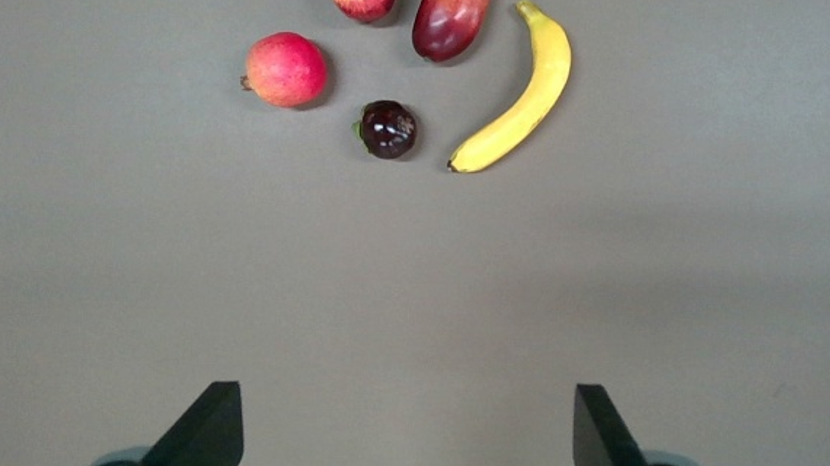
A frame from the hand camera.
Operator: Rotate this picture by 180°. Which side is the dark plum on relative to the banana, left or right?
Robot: right
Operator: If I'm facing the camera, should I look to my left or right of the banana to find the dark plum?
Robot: right
